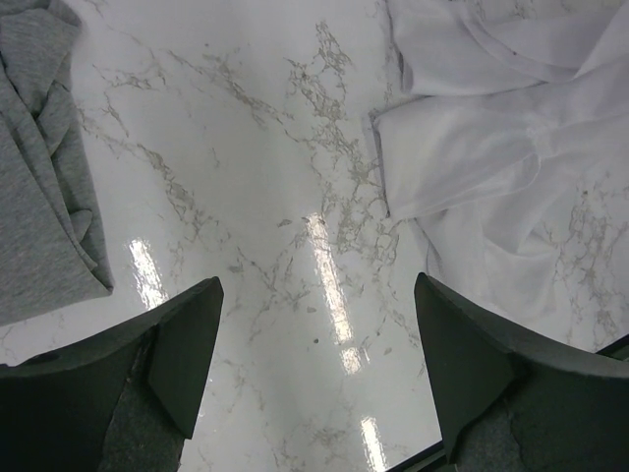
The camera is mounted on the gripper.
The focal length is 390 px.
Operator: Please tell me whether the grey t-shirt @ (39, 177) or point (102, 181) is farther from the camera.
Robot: Point (102, 181), I'd say.
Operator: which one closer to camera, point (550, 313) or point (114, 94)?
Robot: Point (114, 94).
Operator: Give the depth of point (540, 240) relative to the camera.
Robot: I'd say 483 millimeters.
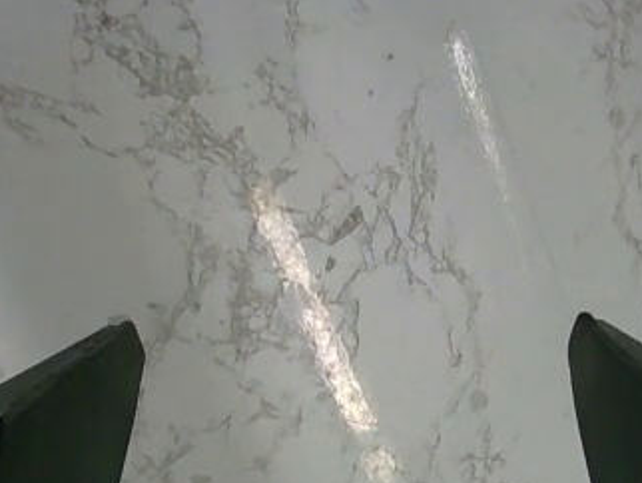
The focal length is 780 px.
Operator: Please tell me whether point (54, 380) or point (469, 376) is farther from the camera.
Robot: Point (469, 376), I'd say.
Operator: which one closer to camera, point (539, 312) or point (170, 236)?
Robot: Point (170, 236).
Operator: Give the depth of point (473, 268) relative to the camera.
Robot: I'd say 445 millimeters.
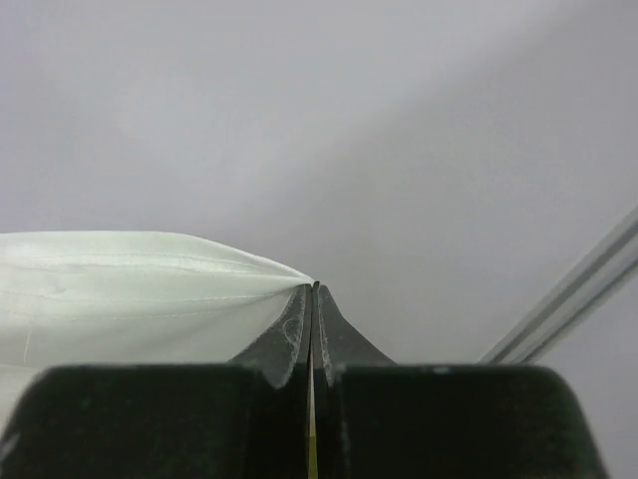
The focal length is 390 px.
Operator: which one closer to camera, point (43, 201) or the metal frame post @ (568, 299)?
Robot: Point (43, 201).
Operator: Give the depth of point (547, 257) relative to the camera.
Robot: I'd say 389 millimeters.
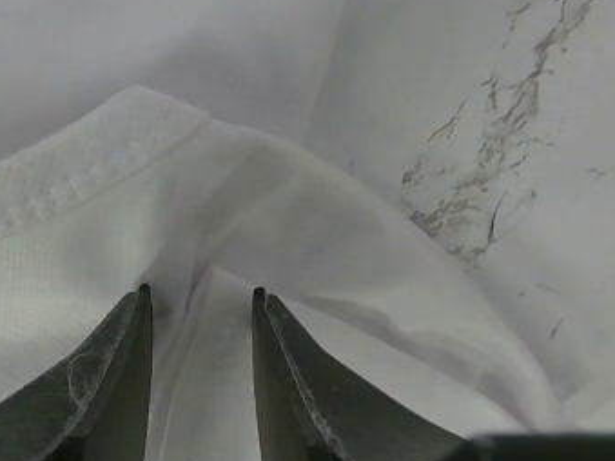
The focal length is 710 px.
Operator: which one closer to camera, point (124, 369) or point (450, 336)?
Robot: Point (124, 369).
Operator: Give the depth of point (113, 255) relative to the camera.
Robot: I'd say 143 millimeters.
